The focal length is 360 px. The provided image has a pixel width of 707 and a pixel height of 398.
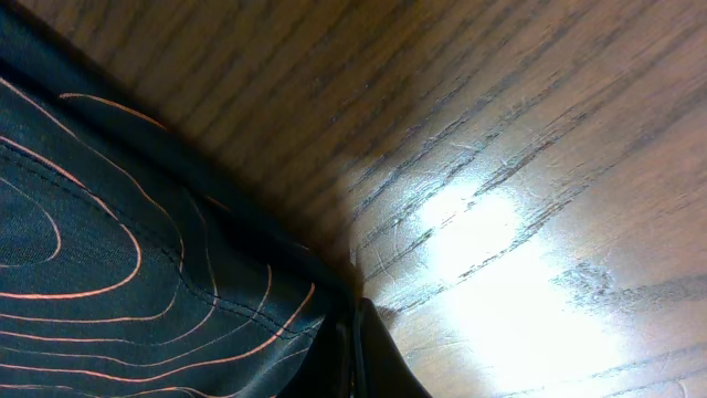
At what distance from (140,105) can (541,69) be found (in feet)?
0.268

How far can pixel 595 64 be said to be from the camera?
6.9cm

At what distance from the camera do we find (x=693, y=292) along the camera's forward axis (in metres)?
0.097

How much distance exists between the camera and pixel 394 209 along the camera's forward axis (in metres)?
0.085

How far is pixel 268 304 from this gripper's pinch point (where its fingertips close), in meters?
0.023

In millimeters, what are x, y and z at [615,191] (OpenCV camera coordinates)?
(62, -1, 83)

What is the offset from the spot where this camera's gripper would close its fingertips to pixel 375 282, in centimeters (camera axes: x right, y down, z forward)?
(0.7, -1.2, 0.2)

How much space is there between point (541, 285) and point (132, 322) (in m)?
0.117

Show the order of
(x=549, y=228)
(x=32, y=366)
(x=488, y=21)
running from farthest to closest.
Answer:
(x=32, y=366)
(x=549, y=228)
(x=488, y=21)

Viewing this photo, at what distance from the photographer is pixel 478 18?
6.6 cm

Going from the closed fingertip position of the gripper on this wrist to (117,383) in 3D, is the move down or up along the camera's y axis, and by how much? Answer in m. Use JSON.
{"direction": "down", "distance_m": 0.028}

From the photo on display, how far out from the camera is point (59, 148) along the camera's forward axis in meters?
0.079

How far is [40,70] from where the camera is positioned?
0.071m

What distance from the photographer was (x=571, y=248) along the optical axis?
90 mm

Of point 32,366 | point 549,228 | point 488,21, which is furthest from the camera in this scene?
point 32,366

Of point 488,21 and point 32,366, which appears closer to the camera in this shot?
point 488,21

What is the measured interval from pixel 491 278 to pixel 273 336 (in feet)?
0.210

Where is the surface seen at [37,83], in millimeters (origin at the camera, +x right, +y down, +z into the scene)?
(-64, -23, 73)

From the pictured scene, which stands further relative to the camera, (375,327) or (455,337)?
(455,337)

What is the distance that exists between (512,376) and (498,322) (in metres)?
0.026

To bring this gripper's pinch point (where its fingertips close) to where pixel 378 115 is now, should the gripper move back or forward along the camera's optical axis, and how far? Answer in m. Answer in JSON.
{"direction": "back", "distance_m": 0.020}

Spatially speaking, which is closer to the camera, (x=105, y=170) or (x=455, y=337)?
(x=105, y=170)

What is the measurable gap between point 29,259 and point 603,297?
0.155 metres

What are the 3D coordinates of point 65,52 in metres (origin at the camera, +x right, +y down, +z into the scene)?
(-0.056, -0.028, 0.069)

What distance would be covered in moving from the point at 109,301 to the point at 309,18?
9.4 cm

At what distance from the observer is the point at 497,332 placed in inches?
4.14

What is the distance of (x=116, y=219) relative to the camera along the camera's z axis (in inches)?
3.43
